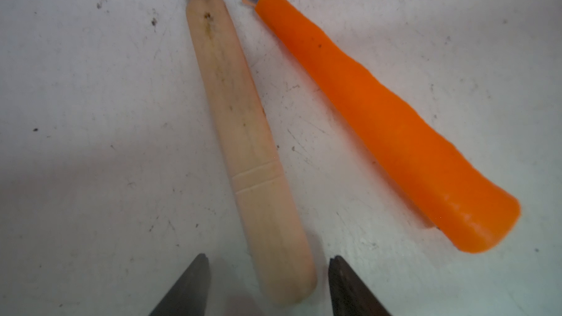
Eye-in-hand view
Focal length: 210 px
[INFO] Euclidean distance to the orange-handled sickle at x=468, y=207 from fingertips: 3.4 inches
